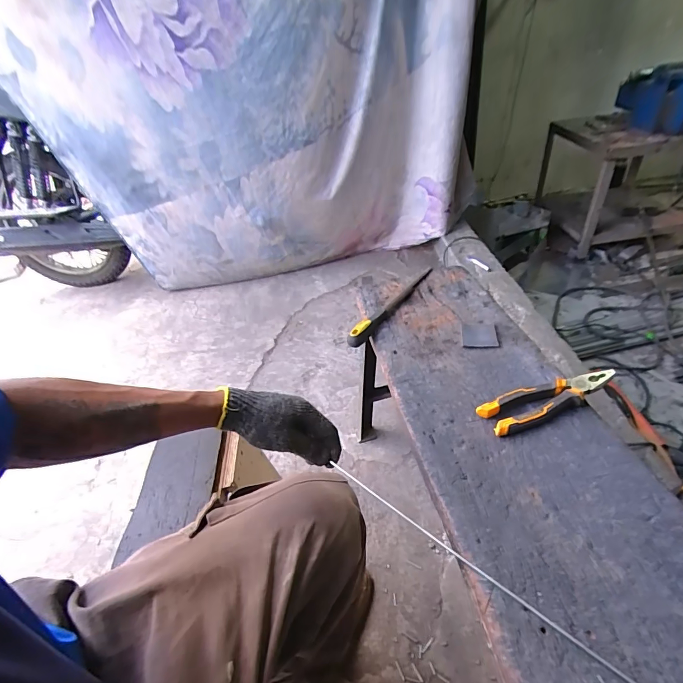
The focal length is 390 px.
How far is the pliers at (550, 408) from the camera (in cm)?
52.8
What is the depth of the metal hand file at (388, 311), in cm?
75.5
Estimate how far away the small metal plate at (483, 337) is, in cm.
65.8
